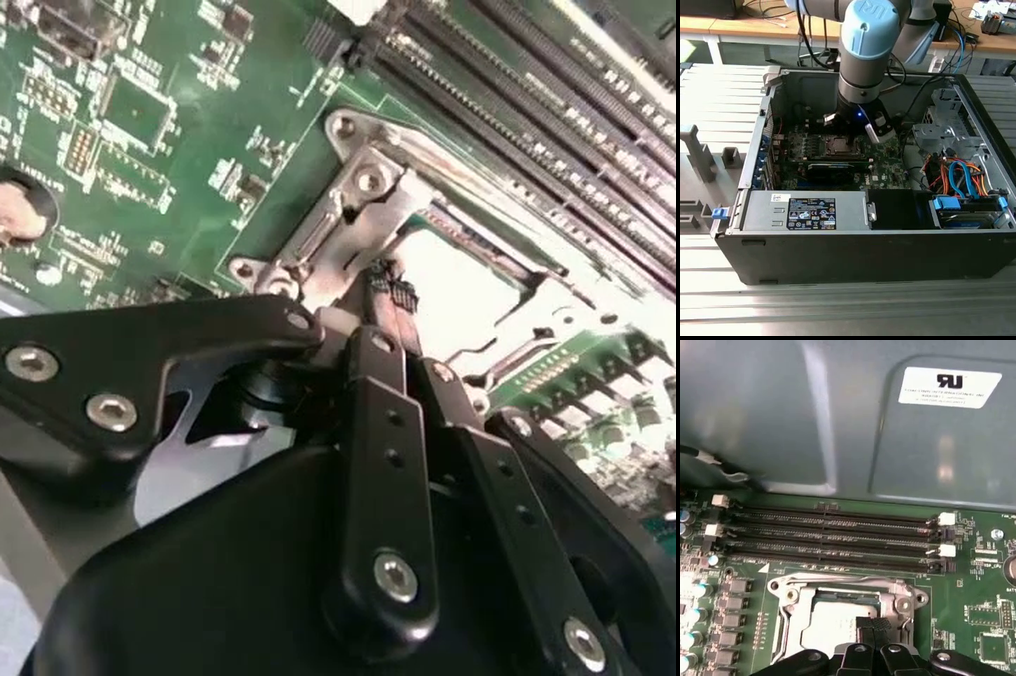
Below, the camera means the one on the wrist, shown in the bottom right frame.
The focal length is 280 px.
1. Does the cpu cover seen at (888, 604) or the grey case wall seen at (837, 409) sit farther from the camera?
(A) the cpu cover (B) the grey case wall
A
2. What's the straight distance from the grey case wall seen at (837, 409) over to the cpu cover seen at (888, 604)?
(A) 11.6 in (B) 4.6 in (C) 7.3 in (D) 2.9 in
B
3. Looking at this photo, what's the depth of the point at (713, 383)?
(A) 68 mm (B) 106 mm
B
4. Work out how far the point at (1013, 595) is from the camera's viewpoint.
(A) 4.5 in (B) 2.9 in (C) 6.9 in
C
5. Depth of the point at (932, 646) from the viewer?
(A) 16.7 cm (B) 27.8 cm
A
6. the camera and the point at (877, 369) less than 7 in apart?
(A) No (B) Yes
B
